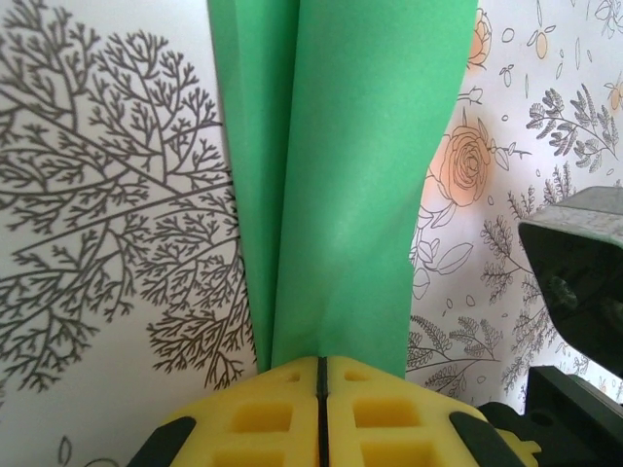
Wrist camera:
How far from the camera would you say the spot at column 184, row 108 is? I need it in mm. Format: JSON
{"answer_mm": 69}

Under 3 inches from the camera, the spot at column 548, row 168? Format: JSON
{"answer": false}

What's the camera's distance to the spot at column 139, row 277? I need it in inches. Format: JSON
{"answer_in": 2.7}

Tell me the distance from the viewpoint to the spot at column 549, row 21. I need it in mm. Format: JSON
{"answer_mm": 146}

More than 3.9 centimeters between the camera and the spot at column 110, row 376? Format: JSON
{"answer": true}

